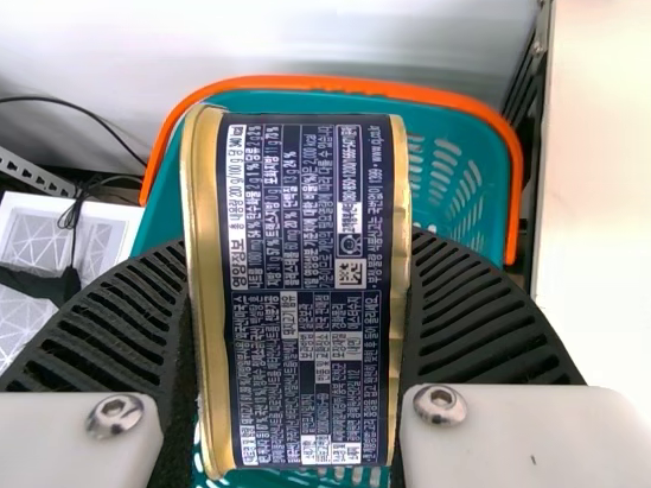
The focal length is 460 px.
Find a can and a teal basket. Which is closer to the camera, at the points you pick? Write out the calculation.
Can: at (295, 201), depth ~ 9.9 cm
Teal basket: at (459, 166), depth ~ 40.1 cm
Comparison: 9.9 < 40.1
Closer: can
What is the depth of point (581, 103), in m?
0.295
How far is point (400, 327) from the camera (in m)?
0.105
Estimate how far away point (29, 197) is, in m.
0.679
